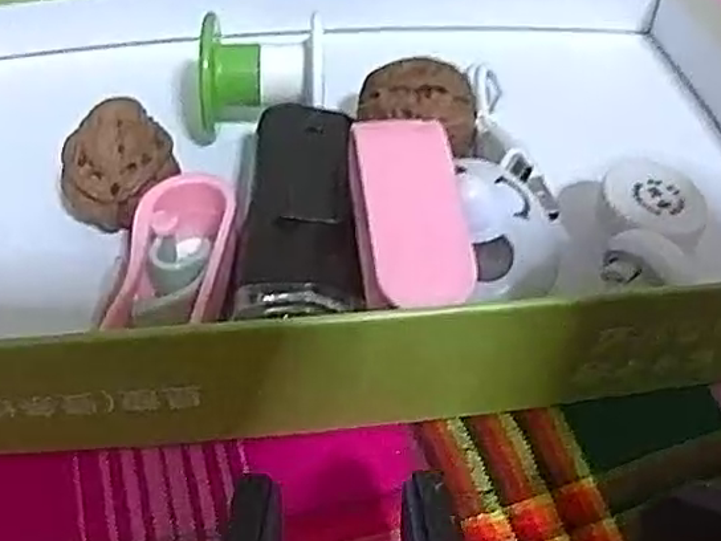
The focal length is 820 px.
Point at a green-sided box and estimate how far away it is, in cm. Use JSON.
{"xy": [72, 410], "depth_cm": 13.7}
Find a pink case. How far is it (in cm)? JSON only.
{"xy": [412, 212], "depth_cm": 14.4}
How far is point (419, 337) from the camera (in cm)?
13.4
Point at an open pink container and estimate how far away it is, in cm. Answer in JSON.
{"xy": [176, 238], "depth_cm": 16.5}
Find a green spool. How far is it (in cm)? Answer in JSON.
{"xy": [229, 76], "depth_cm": 19.4}
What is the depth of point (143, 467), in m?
0.148
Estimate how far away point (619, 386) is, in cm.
15.9
